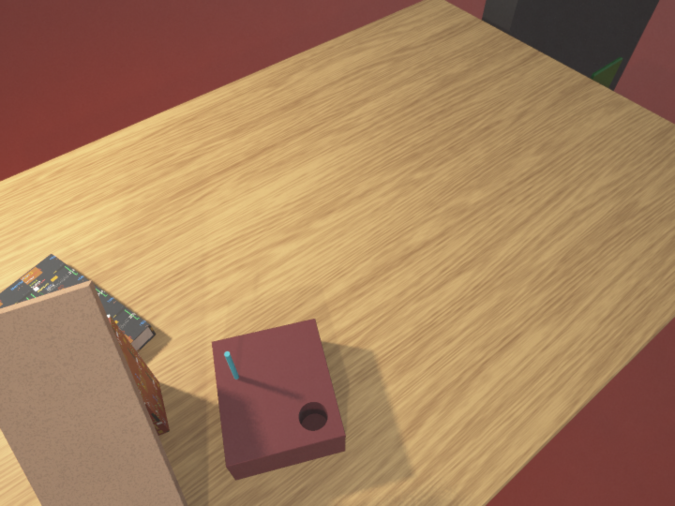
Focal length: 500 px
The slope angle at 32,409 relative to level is 53 degrees.
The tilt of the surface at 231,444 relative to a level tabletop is 0 degrees.
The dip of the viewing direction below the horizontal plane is 53 degrees.
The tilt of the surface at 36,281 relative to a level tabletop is 0 degrees.
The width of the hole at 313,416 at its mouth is 2.7cm.
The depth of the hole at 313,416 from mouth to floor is 3.2cm.
